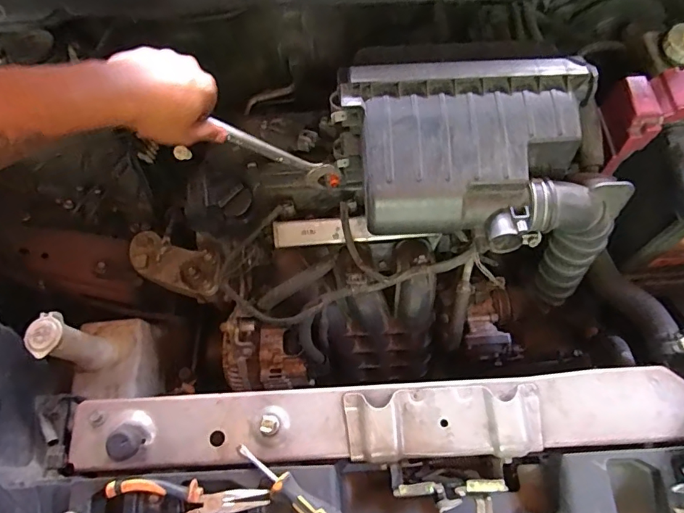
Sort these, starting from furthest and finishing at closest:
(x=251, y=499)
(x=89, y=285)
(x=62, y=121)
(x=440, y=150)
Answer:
(x=89, y=285) → (x=440, y=150) → (x=251, y=499) → (x=62, y=121)

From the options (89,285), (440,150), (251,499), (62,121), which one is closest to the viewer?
(62,121)

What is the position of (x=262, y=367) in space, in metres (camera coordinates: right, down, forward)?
(-0.107, 0.150, 0.644)

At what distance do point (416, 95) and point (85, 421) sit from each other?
489mm

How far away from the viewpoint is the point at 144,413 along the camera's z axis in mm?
507

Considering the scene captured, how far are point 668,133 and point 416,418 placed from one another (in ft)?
1.391

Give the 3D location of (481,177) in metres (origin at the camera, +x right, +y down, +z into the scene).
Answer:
(0.145, -0.082, 0.497)

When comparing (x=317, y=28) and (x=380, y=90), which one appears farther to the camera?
(x=317, y=28)

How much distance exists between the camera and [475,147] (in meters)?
0.500

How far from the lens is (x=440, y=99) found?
51.8 cm

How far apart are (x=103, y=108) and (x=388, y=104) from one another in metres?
0.279

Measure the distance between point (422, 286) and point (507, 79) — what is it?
0.253 metres

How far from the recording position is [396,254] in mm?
640

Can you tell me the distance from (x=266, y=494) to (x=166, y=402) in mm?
142

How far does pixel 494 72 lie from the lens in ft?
1.724

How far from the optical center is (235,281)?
0.656 meters

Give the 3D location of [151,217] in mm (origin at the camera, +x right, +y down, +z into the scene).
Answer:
(-321, -65, 809)

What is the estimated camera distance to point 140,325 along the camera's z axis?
68.1 centimetres

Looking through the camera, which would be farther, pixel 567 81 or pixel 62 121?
pixel 567 81

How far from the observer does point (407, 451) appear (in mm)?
466

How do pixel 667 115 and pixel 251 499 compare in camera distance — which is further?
pixel 667 115

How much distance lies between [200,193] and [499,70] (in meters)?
0.399

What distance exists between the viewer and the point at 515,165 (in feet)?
1.642
